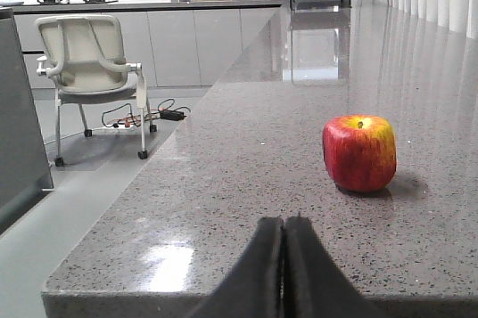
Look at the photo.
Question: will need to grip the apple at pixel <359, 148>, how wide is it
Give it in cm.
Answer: 6.4

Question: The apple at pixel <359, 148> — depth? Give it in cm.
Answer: 38.3

